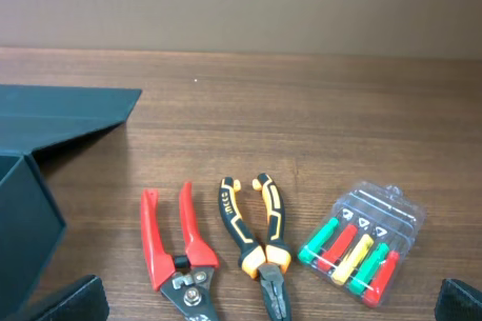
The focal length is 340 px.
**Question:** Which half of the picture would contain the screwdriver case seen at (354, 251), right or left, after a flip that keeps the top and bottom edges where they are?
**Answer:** Left.

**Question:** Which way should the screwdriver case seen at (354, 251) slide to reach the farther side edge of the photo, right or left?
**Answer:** Left.

